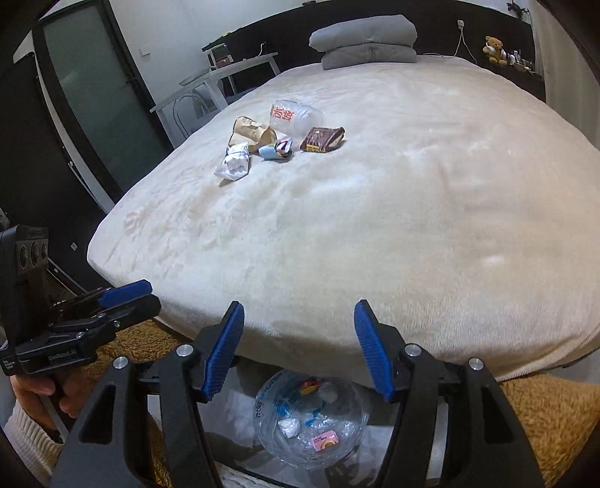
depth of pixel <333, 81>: 27.3 inches
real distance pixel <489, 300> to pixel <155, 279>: 15.3 inches
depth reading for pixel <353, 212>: 8.8 inches
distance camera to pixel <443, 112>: 12.2 inches
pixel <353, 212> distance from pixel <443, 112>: 12.7 inches
